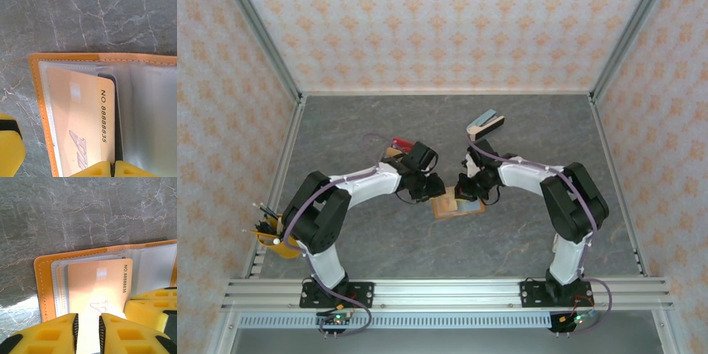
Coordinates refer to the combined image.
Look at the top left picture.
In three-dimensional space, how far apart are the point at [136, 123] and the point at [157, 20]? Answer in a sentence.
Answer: The estimated distance from the point at [157, 20] to the point at [136, 123] is 43 mm.
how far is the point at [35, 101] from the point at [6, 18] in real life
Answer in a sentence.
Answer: The segment joining the point at [6, 18] and the point at [35, 101] has a length of 61 mm.
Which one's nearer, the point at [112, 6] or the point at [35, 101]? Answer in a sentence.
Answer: In the depth comparison of the point at [112, 6] and the point at [35, 101], the closer one is the point at [112, 6].
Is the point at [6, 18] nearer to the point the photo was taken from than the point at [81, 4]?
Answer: no
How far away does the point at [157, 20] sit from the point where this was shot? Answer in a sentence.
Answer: The camera is separated from the point at [157, 20] by 77 mm.
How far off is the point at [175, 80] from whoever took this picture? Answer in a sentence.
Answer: Relative to the camera, the point at [175, 80] sits at a depth of 70 mm.
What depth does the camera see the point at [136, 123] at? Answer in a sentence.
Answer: The camera sees the point at [136, 123] at a depth of 86 mm.
